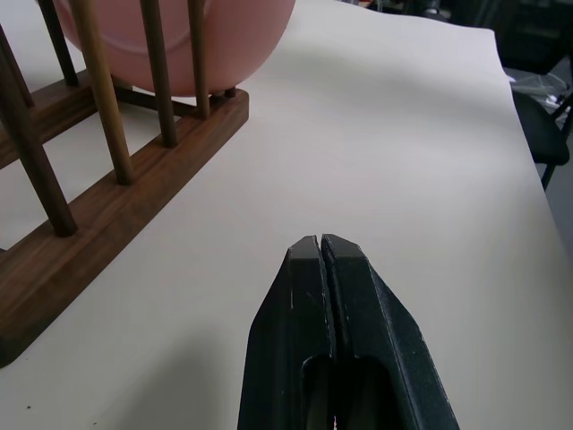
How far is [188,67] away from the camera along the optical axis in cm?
21.4

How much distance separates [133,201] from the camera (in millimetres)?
168

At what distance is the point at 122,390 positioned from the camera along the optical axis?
119 mm

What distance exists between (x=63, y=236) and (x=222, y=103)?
13.8 cm

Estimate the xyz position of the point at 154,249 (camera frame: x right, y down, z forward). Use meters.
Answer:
(-0.062, 0.016, 0.167)

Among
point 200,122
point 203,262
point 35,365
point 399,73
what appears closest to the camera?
point 35,365

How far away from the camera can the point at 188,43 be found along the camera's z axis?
20.3cm

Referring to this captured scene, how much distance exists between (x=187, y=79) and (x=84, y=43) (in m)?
0.094

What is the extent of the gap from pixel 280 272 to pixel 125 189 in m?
0.123

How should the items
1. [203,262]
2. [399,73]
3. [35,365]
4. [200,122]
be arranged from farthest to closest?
[399,73] > [200,122] > [203,262] > [35,365]

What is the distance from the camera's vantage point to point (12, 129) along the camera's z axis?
114mm

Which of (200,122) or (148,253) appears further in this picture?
(200,122)

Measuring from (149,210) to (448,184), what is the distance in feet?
0.599

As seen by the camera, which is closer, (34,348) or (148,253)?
(34,348)

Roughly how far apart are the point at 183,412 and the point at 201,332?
2.9 centimetres

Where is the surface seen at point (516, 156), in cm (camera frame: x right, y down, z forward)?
(17.6, -4.6, 26.8)

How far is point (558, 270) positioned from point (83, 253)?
0.749 feet

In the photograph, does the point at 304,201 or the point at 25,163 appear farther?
the point at 304,201

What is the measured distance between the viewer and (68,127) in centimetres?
23.8

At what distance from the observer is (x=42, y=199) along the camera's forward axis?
0.133m

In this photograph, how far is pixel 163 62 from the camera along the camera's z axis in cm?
17.0

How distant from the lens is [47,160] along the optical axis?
128mm

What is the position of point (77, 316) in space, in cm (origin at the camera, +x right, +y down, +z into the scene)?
(-8.2, 4.0, 13.8)
